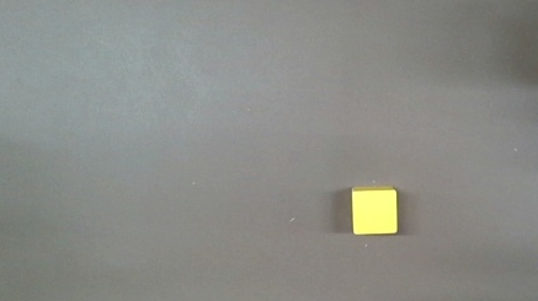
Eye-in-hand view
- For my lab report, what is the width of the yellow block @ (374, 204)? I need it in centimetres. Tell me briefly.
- Best guess: 5.1 cm.
